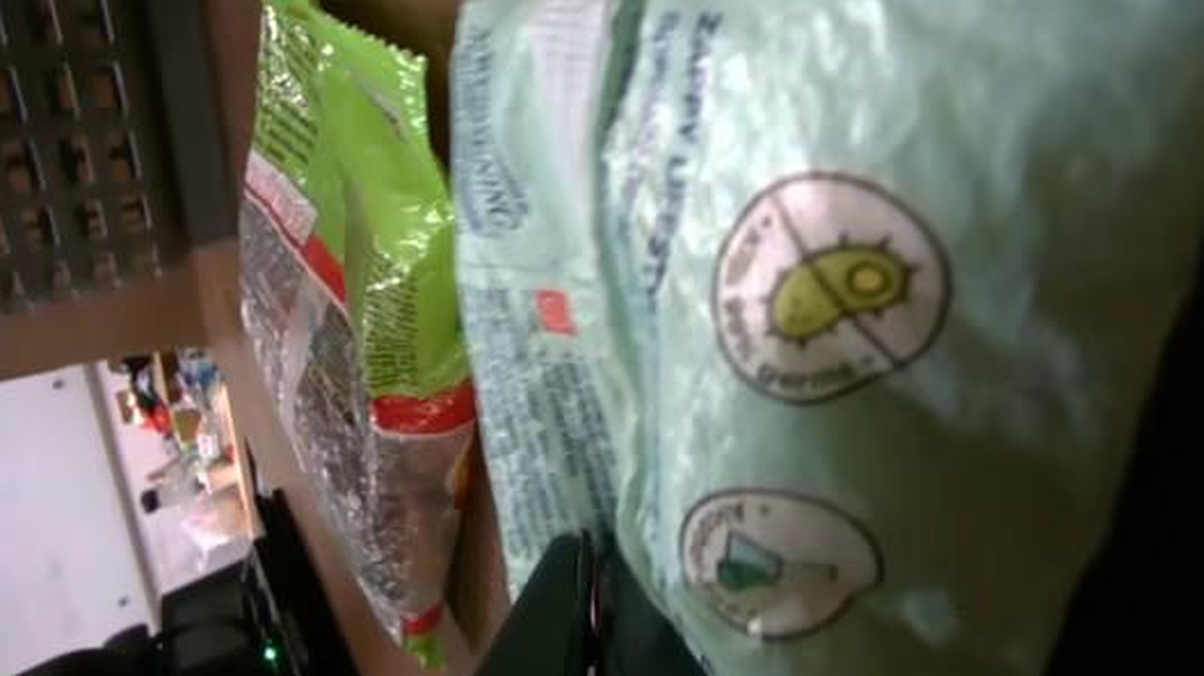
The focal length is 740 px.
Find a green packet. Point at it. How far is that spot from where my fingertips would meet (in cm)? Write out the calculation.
Where the fingertips would meet: pixel (592, 569), depth ~ 9.5 cm
Green packet: pixel (846, 113), depth ~ 4.9 cm
Forward = object depth - fingertip depth = 4.9 - 9.5 = -4.6 cm
Right of the fingertips ~ 1.7 cm
Down from the fingertips ~ -4.7 cm
Straight-line distance = sqrt(forward**2 + right**2 + down**2) = sqrt((-4.6)**2 + 1.7**2 + (-4.7)**2) = 6.8 cm
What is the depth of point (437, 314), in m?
0.141
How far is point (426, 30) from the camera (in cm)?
15.2
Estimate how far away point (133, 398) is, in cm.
203.5
